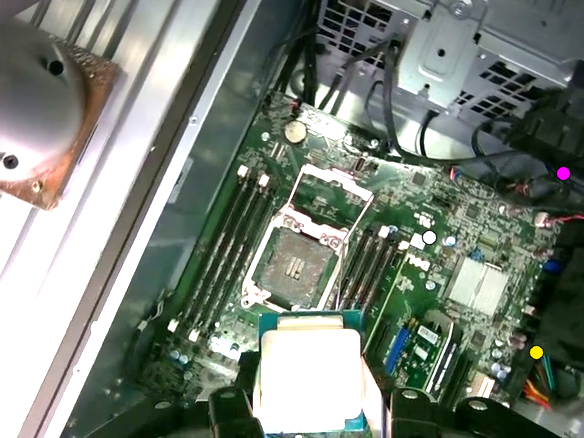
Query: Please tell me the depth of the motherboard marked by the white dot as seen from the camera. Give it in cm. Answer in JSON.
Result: {"answer_cm": 33.5}
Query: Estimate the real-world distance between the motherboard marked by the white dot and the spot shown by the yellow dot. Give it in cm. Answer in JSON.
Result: {"answer_cm": 13.2}
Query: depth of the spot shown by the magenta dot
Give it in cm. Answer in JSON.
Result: {"answer_cm": 28.6}
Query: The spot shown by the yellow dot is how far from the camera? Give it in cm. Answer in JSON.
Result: {"answer_cm": 31.0}
